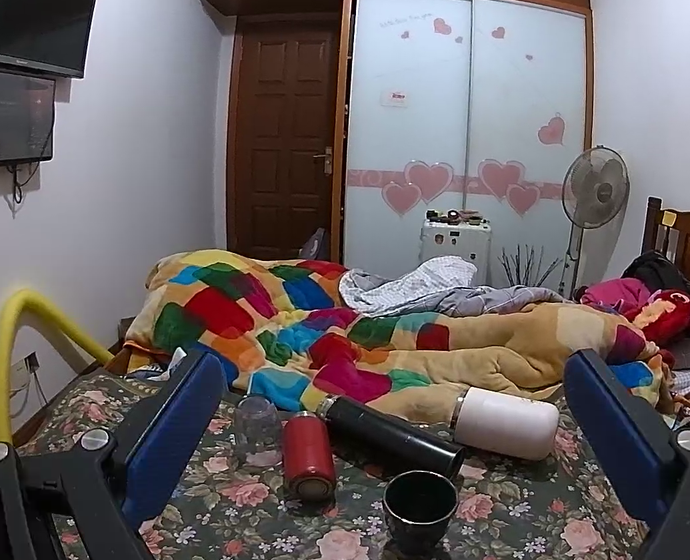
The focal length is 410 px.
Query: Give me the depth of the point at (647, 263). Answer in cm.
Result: about 133.2 centimeters
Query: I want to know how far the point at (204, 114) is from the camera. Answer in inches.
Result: about 104.9 inches
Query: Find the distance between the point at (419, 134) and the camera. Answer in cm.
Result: about 225.3 centimeters
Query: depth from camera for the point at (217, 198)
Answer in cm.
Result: about 308.8 centimeters
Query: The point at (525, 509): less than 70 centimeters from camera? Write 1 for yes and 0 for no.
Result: 1
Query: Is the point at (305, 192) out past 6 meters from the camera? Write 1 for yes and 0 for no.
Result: 0
